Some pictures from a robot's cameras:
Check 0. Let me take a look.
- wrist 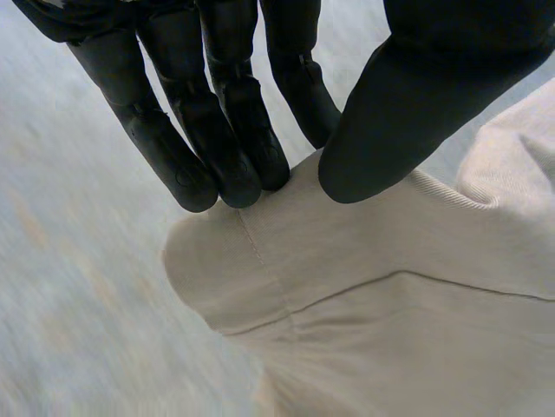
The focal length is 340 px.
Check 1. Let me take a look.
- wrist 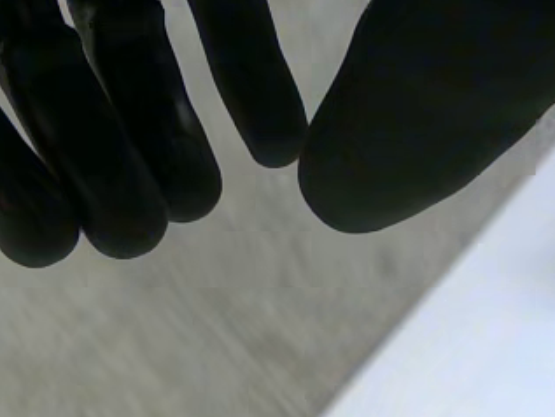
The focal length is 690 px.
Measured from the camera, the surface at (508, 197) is 94.1cm away.
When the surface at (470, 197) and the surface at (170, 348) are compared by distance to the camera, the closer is the surface at (170, 348).
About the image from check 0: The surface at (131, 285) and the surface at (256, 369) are 25.9cm apart.
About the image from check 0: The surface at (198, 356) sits 57.3cm from the camera.
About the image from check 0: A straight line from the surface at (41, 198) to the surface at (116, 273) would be 18.1cm long.
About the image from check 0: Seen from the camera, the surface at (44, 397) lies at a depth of 52.0cm.
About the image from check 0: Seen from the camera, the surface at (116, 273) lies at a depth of 57.3cm.
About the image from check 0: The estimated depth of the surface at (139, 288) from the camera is 57.5cm.
